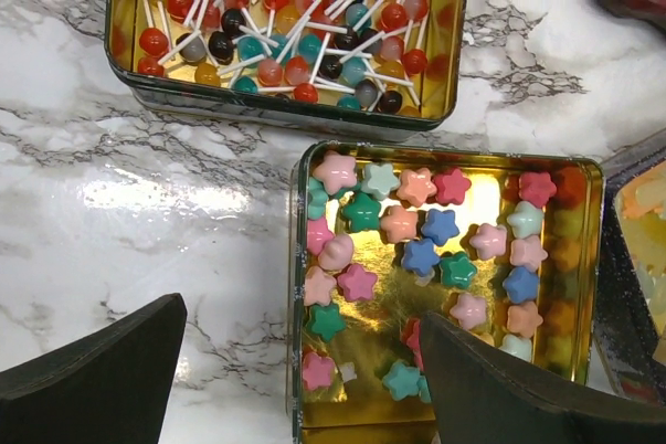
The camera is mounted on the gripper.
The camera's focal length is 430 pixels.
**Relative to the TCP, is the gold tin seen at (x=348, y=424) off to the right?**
Yep

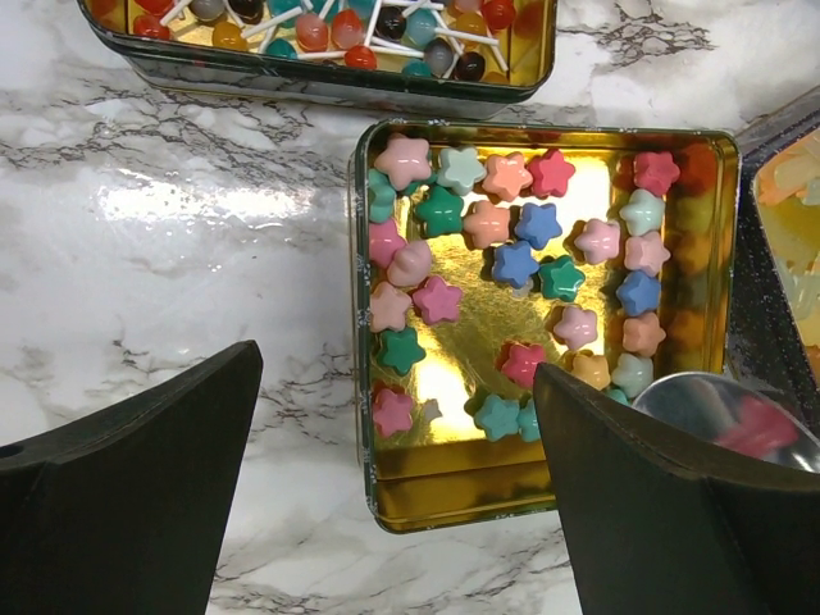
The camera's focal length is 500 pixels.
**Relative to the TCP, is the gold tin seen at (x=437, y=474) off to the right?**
Yep

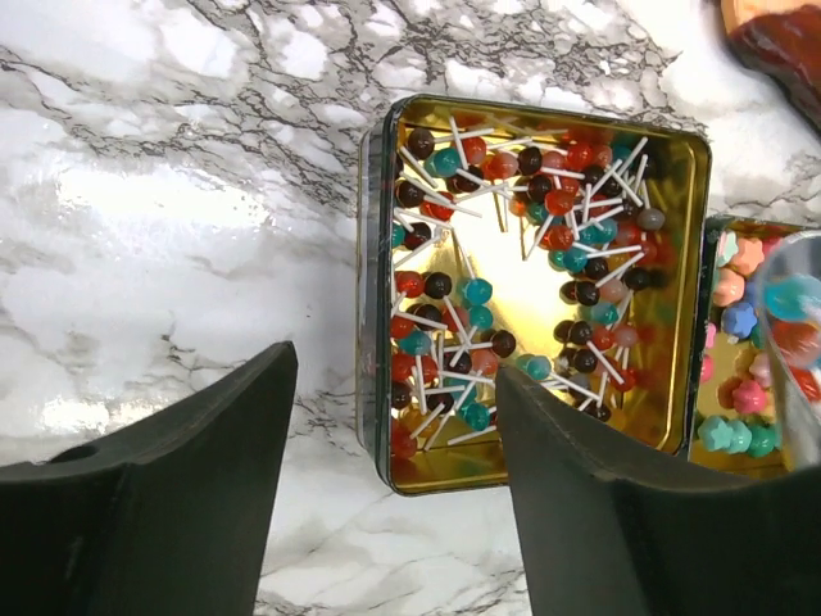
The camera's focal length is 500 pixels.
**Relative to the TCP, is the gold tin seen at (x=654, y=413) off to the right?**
Yep

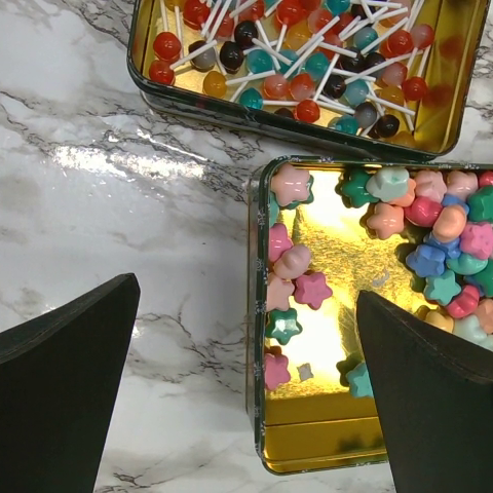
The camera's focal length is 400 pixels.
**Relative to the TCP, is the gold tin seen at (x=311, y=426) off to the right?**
Yep

